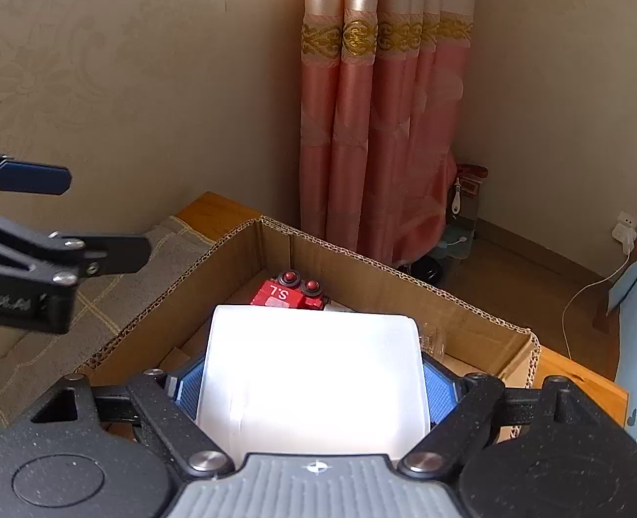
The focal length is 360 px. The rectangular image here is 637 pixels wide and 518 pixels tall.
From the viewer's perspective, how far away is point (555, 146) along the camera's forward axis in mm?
920

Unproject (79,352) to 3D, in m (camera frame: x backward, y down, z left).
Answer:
(-0.281, 0.085, 0.223)

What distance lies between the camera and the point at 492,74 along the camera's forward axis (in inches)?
35.66

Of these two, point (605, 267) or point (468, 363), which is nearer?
point (468, 363)

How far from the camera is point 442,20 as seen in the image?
610 millimetres

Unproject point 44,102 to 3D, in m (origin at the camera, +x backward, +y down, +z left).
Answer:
(-0.242, -0.146, 0.249)

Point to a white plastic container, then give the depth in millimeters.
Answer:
(315, 376), 111 millimeters

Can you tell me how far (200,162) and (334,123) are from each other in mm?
215

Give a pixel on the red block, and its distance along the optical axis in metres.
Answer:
[288, 296], 0.287 metres

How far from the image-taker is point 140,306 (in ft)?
1.05

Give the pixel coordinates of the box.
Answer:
[354, 253]

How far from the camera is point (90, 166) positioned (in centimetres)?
32.0

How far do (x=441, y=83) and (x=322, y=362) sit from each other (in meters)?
0.79

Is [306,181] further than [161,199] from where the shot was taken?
Yes

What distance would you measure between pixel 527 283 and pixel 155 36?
1243mm

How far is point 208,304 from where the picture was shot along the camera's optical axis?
295 mm

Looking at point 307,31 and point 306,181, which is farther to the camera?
point 306,181

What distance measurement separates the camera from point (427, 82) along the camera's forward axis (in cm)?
67.4

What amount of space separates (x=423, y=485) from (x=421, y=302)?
0.741ft

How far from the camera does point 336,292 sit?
1.024 feet
